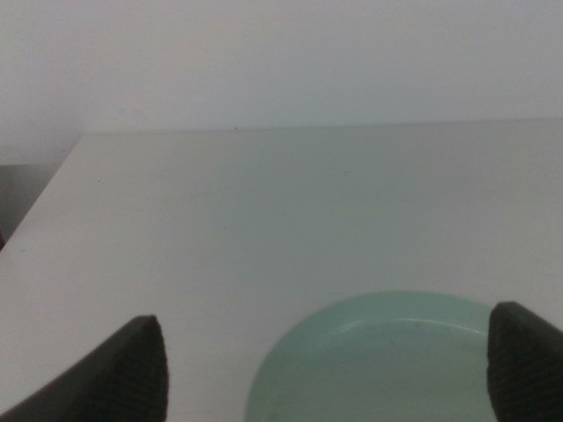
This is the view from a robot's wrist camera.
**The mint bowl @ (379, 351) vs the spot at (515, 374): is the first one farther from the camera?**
yes

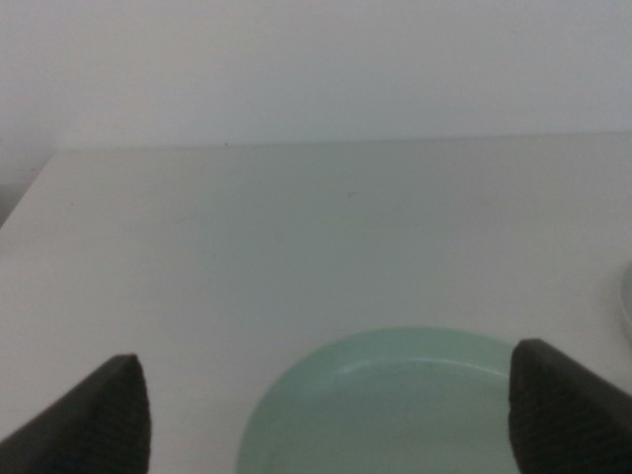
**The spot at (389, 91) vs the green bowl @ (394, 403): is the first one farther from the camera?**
yes

